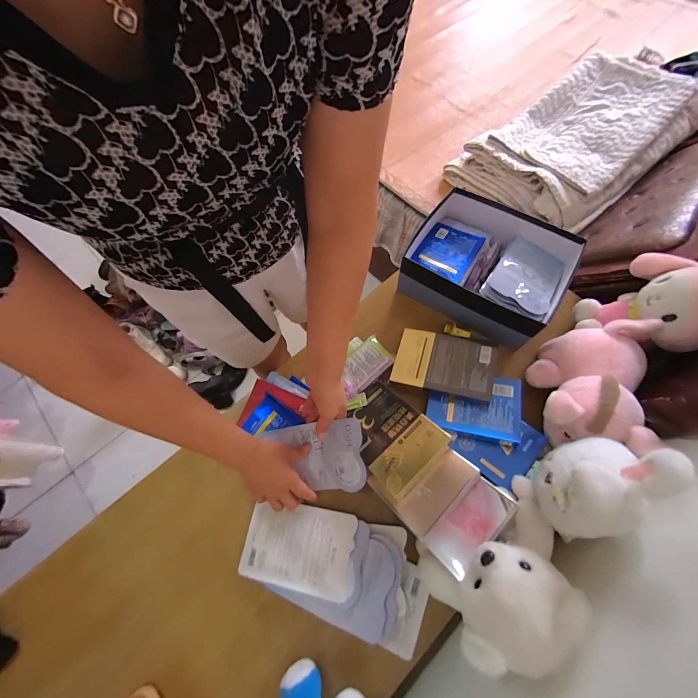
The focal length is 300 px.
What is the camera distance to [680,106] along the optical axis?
2.715 feet

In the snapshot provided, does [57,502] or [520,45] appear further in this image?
[520,45]

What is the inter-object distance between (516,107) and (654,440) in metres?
1.241

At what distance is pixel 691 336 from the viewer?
1.488 ft

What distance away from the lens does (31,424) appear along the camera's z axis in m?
1.102

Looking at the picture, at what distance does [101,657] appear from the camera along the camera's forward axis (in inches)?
18.07

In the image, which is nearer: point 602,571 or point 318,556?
point 602,571

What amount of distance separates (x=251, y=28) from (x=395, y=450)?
485 mm

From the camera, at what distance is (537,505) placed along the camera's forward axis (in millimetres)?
408

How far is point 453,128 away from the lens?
1095mm

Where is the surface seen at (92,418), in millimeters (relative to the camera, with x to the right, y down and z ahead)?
(-1023, 280, 1197)

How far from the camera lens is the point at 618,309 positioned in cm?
58.3

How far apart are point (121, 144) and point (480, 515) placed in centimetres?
54.8

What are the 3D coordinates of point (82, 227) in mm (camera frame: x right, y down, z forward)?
(-190, -86, 215)

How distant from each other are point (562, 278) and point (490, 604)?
1.849ft

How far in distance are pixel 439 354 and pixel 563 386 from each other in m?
0.205

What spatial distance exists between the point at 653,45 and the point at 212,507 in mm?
2085

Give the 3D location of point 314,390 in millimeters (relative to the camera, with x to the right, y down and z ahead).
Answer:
(-52, 63, 458)

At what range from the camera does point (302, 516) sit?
0.502 m

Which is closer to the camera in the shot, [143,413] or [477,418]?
[143,413]

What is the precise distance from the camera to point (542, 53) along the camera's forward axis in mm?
1335

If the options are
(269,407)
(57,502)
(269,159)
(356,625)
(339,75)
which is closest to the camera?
(339,75)

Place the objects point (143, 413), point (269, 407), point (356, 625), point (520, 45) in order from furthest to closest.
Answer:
point (520, 45) → point (269, 407) → point (356, 625) → point (143, 413)
